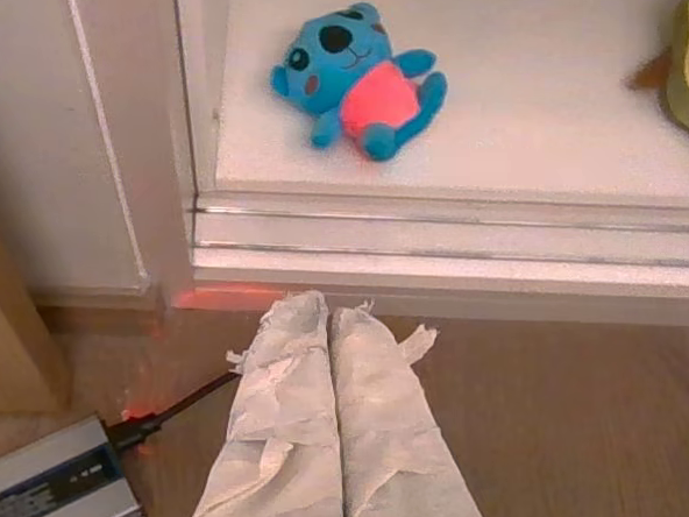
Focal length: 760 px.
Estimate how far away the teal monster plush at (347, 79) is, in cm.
79.9
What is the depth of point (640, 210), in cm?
79.2
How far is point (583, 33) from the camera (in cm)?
88.1
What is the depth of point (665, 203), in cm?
78.9
